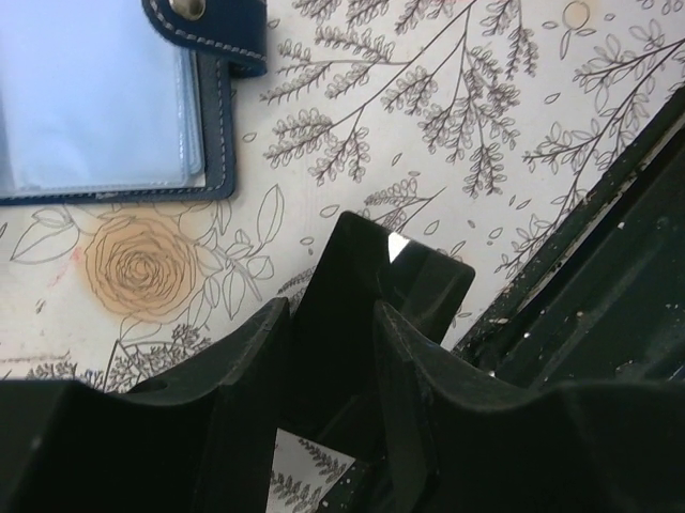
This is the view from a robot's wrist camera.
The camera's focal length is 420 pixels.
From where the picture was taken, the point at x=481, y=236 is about 5.9 inches away.
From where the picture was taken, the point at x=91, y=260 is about 5.7 inches away.
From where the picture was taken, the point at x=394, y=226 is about 5.9 inches away.
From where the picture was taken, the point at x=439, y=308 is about 6.0 inches away.
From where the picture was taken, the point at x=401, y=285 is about 5.9 inches away.
